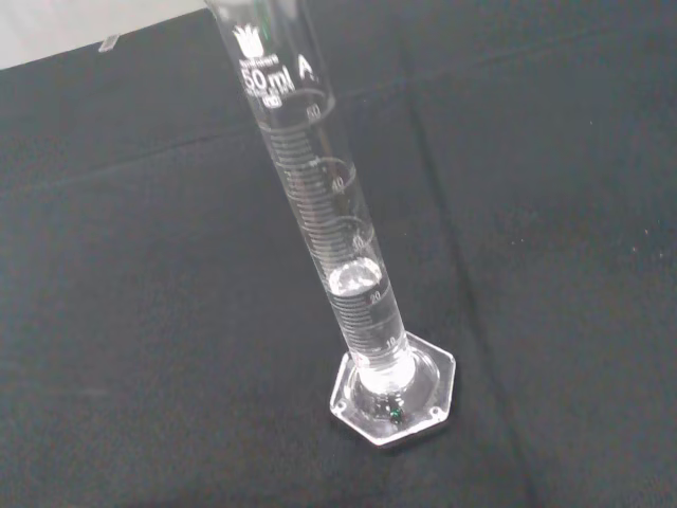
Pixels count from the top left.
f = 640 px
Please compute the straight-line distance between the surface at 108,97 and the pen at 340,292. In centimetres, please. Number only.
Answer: not in view
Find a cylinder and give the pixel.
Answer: 335,255
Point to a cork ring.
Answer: can't see any cork ring
